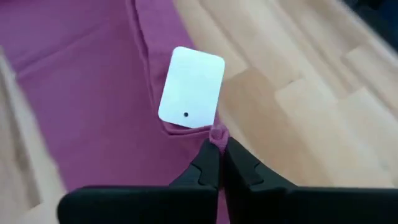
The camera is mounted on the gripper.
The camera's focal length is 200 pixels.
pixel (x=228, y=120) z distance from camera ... 19.2 cm
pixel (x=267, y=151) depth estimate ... 18.2 cm
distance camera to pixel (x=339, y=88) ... 20.3 cm
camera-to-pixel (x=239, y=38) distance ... 22.3 cm
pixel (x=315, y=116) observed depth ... 19.3 cm
